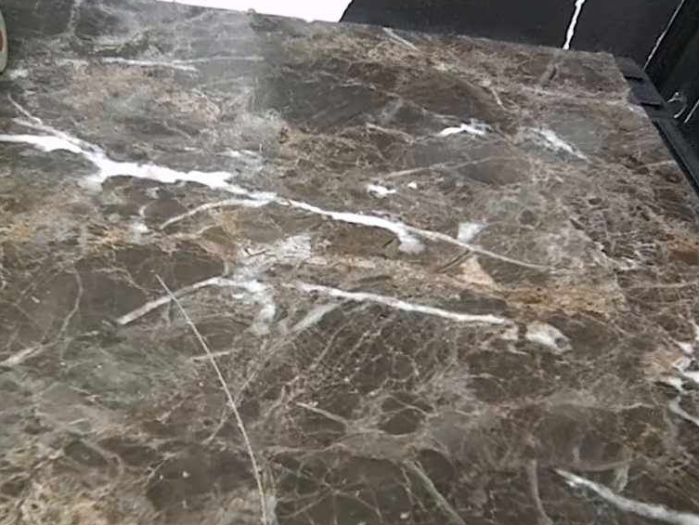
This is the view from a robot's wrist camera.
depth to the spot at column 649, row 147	35.7 centimeters
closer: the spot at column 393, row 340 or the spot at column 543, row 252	the spot at column 393, row 340
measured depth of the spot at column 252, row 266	23.7 centimeters
